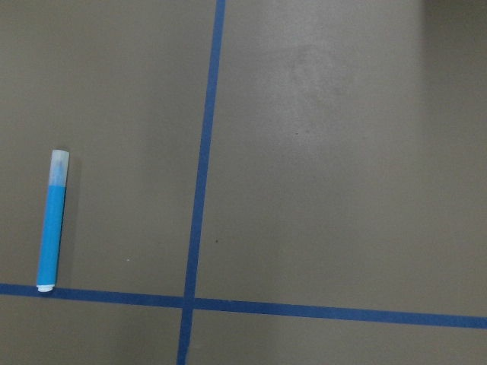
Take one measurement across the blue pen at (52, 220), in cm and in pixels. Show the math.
Physical size ~ 13.3 cm
Endpoints: (45, 291), (60, 149)
Size in pixels = sqrt((60 - 45)**2 + (291 - 149)**2) = 143 px
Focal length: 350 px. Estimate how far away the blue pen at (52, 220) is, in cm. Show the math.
Distance from the camera = focal length * physical size / size in pixels = 350 * 13.3 / 143 = 32.6 cm
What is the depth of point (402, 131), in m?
0.345
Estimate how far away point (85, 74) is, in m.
0.370
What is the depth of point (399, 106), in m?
0.350
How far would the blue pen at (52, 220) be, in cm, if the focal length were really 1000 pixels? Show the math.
Distance from the camera = focal length * physical size / size in pixels = 1000 * 13.3 / 143 = 93.0 cm
